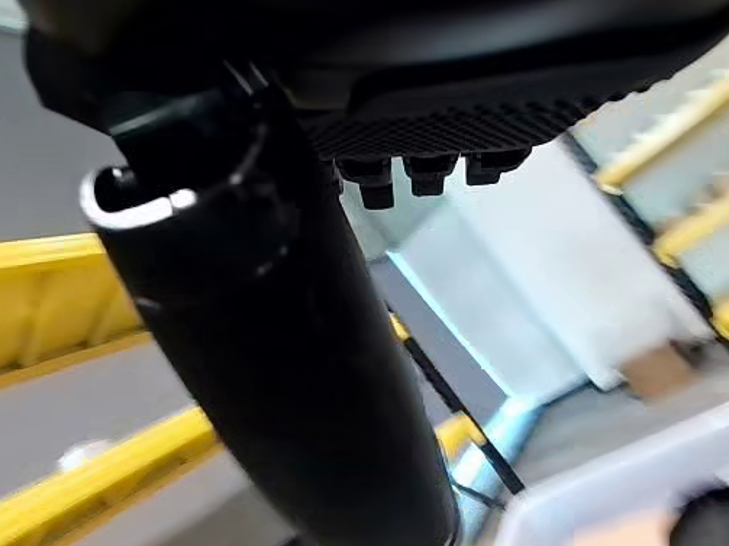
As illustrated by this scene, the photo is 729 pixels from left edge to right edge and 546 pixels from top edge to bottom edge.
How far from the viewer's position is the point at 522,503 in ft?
2.031

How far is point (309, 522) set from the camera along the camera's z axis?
7.5 cm

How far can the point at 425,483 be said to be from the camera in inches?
3.09

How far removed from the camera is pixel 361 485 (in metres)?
0.072

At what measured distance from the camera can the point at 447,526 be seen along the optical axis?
8.7cm

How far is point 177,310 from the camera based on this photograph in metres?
0.054

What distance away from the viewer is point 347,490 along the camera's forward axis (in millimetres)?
71

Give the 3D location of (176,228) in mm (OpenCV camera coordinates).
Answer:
(-21, -5, 50)

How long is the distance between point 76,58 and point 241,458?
0.057m

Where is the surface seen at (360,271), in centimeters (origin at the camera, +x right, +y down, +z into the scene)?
(-0.1, 0.0, 6.5)

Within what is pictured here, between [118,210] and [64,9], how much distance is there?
2.0 centimetres

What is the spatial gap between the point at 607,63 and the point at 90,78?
0.059 meters

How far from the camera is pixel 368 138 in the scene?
0.073m

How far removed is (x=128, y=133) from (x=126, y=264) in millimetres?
14

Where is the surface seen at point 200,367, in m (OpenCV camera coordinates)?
(-0.022, 0.013, 0.058)

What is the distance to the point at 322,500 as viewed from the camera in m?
0.072

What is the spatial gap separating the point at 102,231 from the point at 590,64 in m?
0.060
